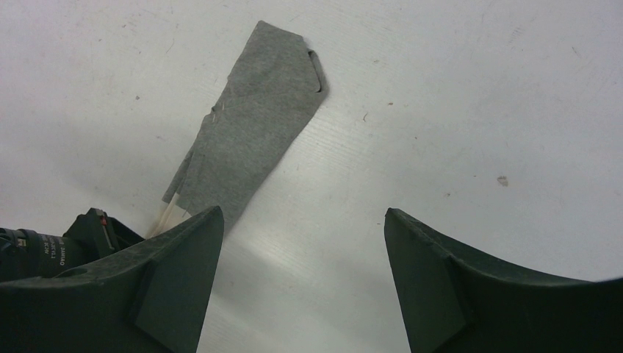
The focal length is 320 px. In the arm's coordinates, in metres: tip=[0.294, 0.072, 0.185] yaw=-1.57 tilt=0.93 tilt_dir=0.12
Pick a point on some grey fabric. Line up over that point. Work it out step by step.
Grey fabric: at (273, 95)
Going straight down, the gripper lands at: (331, 202)
Error right in the picture ≈ -0.061 m
Error up in the picture ≈ 0.114 m
Picture right, in the arm's axes = (cos(yaw), sin(yaw)) = (cos(-1.57), sin(-1.57)) = (0.001, -1.000)
Picture up, in the arm's axes = (-sin(yaw), cos(yaw)) = (1.000, 0.001)
Move = error right × picture right + error up × picture up = -0.061 × (0.001, -1.000) + 0.114 × (1.000, 0.001) = (0.114, 0.061) m
New position = tip + move = (0.294, 0.072) + (0.114, 0.061) = (0.408, 0.133) m
Distance to move = √(0.114² + 0.061²) = 0.129 m
Lined up to begin with (within 0.02 m)? 0.129 ≥ 0.02, so no
